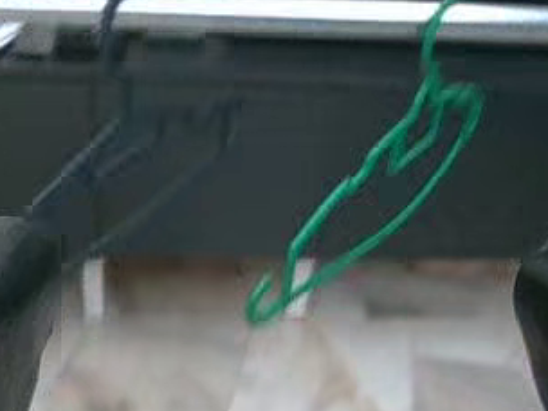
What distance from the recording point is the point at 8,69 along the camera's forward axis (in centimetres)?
90.7

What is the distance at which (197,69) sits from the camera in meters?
0.950

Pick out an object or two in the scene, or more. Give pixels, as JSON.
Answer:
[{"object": "green hanger", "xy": [372, 190]}]

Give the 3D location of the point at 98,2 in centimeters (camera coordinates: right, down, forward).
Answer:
(-10.7, -12.3, 43.6)

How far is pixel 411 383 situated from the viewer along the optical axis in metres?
1.225

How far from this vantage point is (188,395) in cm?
114.6

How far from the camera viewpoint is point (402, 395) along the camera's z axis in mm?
1197

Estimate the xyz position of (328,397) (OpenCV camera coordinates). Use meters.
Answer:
(0.091, 0.318, 1.175)

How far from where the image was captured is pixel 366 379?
1218mm

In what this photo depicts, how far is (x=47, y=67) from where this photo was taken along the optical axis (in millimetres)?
918

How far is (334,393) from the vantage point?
118.0 cm
